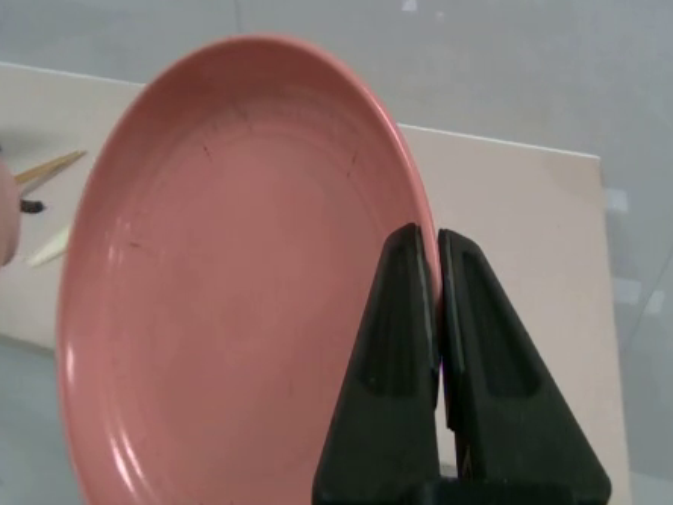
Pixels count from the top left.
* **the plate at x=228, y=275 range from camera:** 182 millimetres
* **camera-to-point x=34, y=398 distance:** 559 millimetres
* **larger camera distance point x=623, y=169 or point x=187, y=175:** Point x=623, y=169
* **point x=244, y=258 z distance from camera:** 178 millimetres
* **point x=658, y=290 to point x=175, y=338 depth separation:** 639 millimetres
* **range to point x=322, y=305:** 156 millimetres
